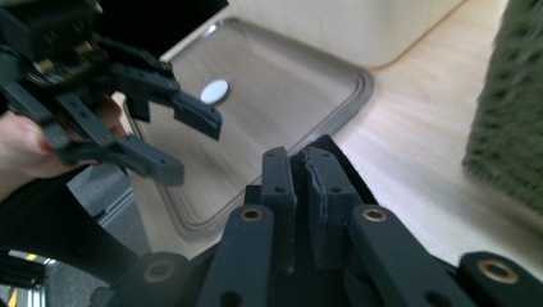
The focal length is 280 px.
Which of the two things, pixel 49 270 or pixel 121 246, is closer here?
pixel 121 246

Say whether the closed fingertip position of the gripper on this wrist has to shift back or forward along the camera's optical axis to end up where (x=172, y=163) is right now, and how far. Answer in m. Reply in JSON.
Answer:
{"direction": "forward", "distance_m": 0.048}

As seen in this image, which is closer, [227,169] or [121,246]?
[227,169]

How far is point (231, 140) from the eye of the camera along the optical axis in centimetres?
26.3

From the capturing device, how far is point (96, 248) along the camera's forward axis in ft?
1.332

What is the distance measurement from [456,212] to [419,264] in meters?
0.128

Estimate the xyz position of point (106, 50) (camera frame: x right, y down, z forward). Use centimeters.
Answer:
(-12.0, -7.4, 20.1)

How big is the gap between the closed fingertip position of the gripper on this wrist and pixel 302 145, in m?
0.113

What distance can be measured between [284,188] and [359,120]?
0.154 metres

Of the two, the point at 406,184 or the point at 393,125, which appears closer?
the point at 406,184

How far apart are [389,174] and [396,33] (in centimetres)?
11.4

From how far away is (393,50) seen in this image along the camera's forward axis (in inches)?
8.92

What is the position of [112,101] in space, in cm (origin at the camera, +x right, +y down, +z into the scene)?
(-12.2, -3.9, 21.2)

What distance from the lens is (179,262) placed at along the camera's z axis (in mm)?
56

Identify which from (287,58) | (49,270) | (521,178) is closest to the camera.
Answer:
(521,178)

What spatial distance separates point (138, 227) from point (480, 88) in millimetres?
1260

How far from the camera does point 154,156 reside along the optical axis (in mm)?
159

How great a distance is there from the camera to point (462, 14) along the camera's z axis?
0.239 meters

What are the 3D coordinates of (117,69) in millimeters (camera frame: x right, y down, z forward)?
(-109, -58, 195)

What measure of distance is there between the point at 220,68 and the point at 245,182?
179 millimetres

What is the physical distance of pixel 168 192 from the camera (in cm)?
25.5

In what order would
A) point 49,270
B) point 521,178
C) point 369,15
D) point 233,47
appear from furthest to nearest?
point 49,270, point 233,47, point 369,15, point 521,178

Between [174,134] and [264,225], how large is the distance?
0.264 meters

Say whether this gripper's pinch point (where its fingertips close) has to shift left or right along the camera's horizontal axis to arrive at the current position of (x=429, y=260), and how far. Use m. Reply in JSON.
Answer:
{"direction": "right", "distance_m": 0.022}

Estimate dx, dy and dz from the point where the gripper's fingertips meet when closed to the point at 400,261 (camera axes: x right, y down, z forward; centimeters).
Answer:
(1.6, 1.5, -5.8)

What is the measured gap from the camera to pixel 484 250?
5.56 inches

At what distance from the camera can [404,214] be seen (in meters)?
0.165
